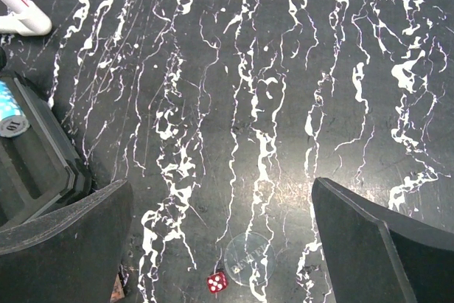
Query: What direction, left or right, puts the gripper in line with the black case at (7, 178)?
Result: Left.
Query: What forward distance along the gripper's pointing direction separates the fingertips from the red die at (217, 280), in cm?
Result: 2.7 centimetres.
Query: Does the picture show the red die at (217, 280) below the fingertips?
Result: Yes.
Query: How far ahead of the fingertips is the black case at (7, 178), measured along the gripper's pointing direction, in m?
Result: 0.149 metres.
